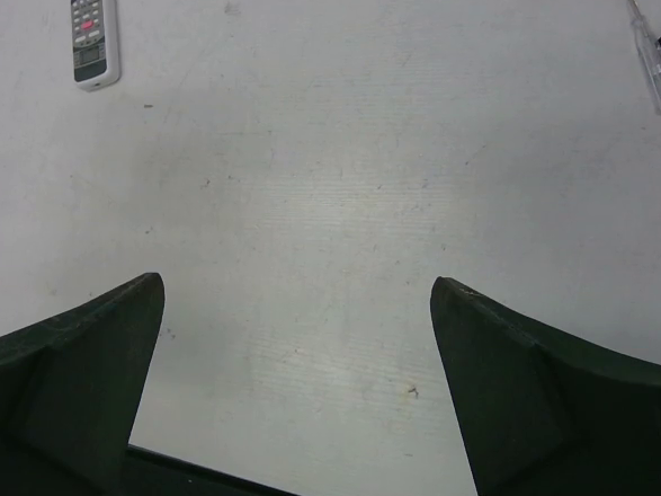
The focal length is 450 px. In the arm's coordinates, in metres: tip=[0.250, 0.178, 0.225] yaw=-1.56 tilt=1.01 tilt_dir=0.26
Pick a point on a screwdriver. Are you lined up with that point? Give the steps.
Screwdriver: pixel (648, 44)
Where the gripper would land, going straight down: (401, 276)
Offset right in the image ≈ 0.176 m
Offset up in the image ≈ 0.163 m
Image right, in the arm's axes = (cos(yaw), sin(yaw)) = (cos(-1.56), sin(-1.56)) = (0.011, -1.000)
Image up, in the arm's axes = (-sin(yaw), cos(yaw)) = (1.000, 0.011)
Move = offset right · image right + offset up · image up = 0.176 · (0.011, -1.000) + 0.163 · (1.000, 0.011) = (0.165, -0.174) m
New position = tip + move = (0.250, 0.178) + (0.165, -0.174) = (0.415, 0.004) m
Distance to move = √(0.165² + (-0.174)²) = 0.240 m
Lined up (within 0.02 m)? 0.240 ≥ 0.02, so no
